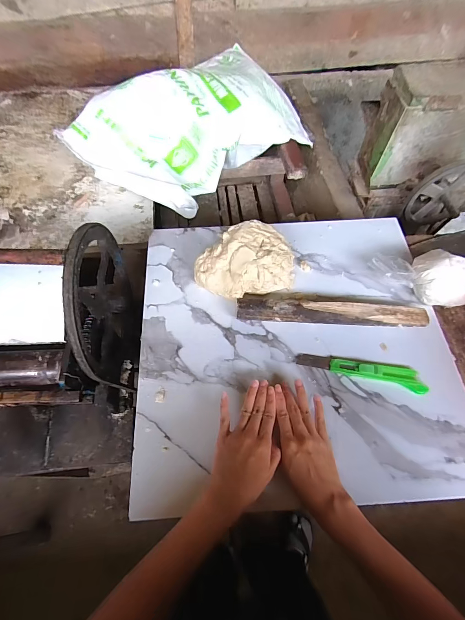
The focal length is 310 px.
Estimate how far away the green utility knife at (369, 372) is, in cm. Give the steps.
Opposite edges: (295, 356), (429, 389)
Physical size across the line of sight ≈ 21.1 cm
Size in the image = √((429 − 295)² + (389 − 356)²) = 138 px
Depth = focal length × physical size ÷ size in the image = 310 × 21.1 ÷ 138 = 47.4 cm
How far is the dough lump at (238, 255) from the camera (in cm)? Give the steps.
Opposite edges: (194, 263), (295, 263)
Physical size across the line of sight ≈ 17.3 cm
Size in the image = 295 − 194 = 101 px
Depth = focal length × physical size ÷ size in the image = 310 × 17.3 ÷ 101 = 53.1 cm
